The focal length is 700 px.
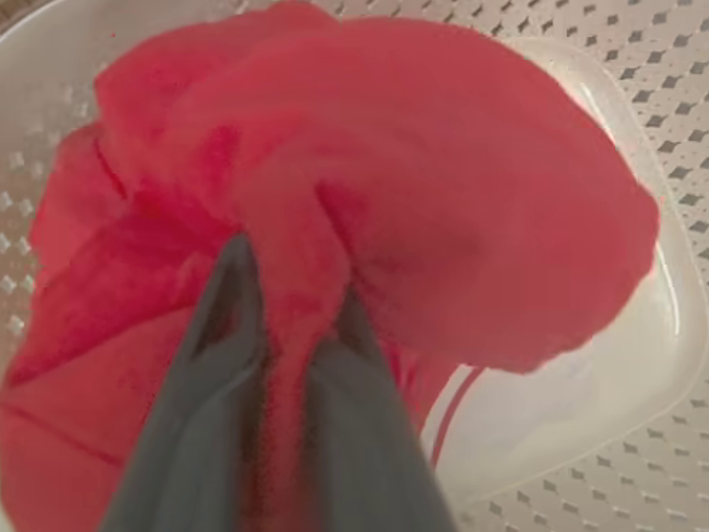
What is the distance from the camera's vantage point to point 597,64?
318 millimetres

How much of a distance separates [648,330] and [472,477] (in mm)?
105

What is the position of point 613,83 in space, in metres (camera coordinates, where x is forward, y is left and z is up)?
(0.322, -0.116, 0.083)

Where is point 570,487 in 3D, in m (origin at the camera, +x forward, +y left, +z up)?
(0.312, -0.090, -0.093)

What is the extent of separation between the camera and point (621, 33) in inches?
11.72

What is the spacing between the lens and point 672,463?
302 millimetres

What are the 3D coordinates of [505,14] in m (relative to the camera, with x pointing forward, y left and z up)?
(0.280, -0.060, 0.100)

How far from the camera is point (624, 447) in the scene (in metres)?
0.324

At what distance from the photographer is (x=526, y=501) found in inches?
12.34

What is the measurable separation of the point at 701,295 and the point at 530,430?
0.098m

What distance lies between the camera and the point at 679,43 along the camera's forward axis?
285 millimetres

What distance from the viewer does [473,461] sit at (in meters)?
0.321

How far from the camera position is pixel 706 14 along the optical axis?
0.264m

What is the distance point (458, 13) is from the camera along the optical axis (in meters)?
0.267
